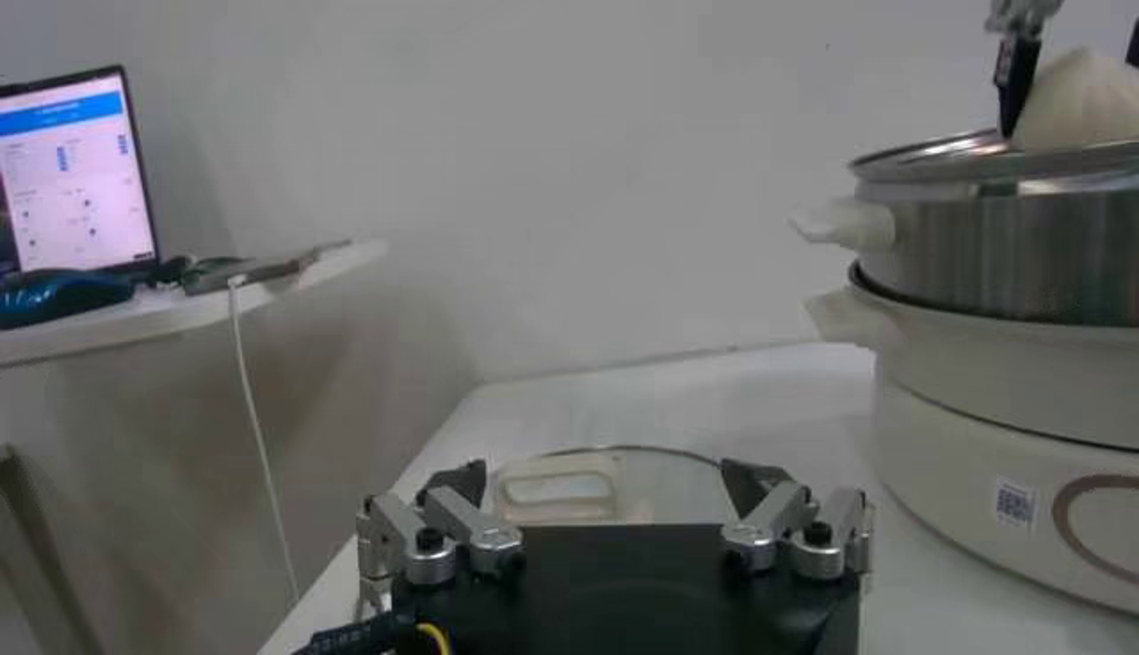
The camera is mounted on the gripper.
- Quick question, how long is the handle at (851, 223)? Use inches. Round it. Just the number.
= 2
- The handle at (851, 223) is how far from the camera? Use inches. Round it. Just the number.
= 13
